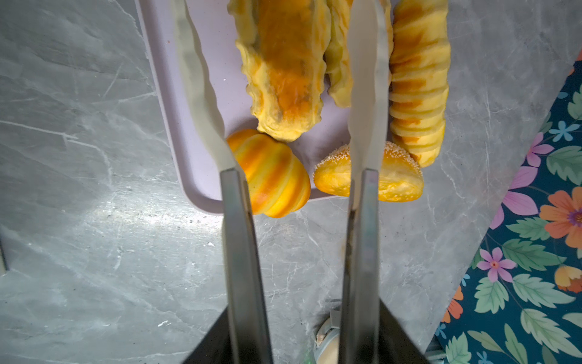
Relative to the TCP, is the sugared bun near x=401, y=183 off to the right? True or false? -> True
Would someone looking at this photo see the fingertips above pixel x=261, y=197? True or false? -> False.
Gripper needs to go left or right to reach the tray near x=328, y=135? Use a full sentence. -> To center on the tray near x=328, y=135, the arm must translate right.
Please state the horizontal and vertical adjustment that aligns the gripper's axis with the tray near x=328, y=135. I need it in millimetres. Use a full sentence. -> The in-plane displacement from the gripper axis to the tray near x=328, y=135 amounts to 29 millimetres to the right and 23 millimetres up.
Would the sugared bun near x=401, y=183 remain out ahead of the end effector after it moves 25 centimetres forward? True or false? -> False
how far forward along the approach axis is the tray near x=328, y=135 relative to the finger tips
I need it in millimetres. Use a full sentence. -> To be level with the tray near x=328, y=135, the gripper must still advance 157 millimetres.
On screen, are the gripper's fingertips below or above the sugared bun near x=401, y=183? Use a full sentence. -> The gripper's fingertips appear below the sugared bun near x=401, y=183 in the picture.
